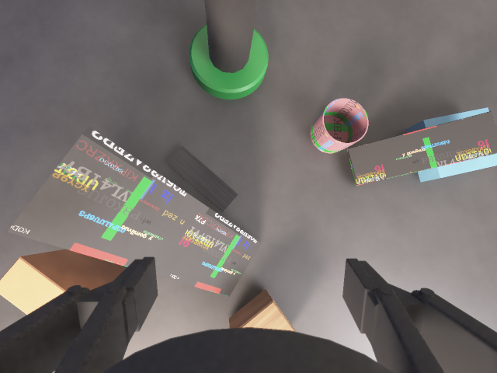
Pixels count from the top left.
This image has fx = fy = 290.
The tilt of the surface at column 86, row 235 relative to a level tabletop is 50 degrees.
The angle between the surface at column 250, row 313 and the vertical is 1 degree.
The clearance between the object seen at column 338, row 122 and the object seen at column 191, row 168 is 107mm.
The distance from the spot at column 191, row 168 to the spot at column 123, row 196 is 139mm.
